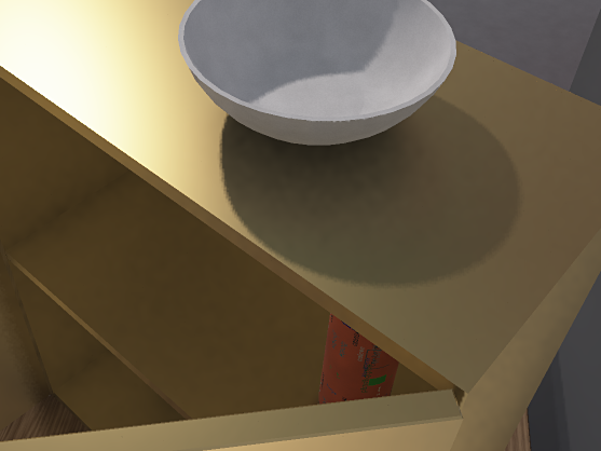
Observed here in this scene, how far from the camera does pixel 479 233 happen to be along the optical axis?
380 mm

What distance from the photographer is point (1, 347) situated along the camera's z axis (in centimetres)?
75.5

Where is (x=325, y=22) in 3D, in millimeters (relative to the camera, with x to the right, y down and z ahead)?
(16, -129, 470)

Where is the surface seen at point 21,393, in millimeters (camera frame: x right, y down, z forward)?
(-309, 186, 823)

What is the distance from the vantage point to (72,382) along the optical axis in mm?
869

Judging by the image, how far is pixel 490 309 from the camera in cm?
34.8

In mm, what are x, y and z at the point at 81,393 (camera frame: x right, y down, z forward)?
(-253, 194, 861)

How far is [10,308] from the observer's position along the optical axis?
732 millimetres

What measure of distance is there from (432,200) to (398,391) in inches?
9.99

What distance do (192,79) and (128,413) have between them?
0.512 meters

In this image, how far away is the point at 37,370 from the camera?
822 mm

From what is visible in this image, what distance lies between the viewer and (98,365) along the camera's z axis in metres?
0.887

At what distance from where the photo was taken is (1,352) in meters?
0.759

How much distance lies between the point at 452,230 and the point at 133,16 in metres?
0.266

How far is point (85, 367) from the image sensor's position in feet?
2.900
